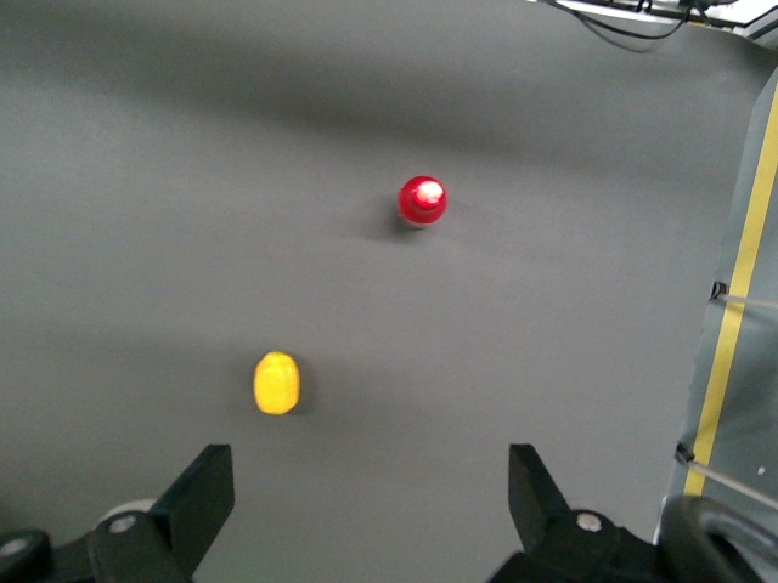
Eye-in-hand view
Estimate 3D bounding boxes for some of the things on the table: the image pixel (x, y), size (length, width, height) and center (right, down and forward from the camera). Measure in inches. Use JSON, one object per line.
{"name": "yellow oval object", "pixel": [277, 381], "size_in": [2.9, 2.0, 1.7], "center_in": [-5.4, 4.5, 23.4]}

